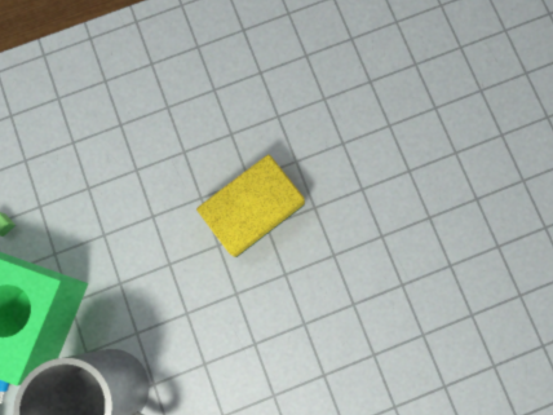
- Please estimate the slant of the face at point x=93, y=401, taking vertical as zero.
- 90°
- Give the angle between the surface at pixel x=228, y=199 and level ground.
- 0°
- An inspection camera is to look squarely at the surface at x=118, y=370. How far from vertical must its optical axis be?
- 90°
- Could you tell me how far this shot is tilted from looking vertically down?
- 11°
